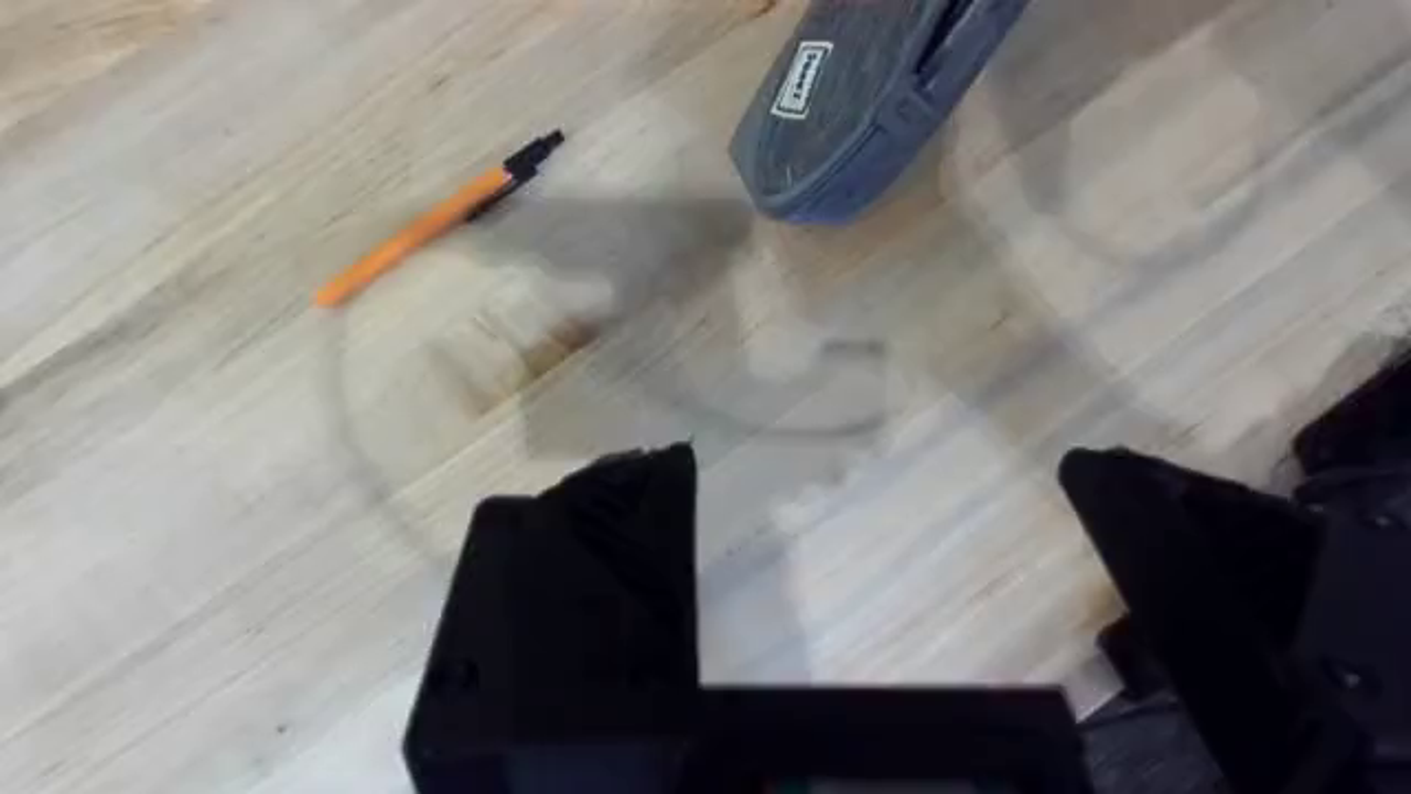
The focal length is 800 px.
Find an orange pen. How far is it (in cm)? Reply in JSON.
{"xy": [497, 184], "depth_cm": 39.9}
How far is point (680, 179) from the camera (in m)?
0.42
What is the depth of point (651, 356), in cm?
42.7
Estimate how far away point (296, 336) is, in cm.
39.8
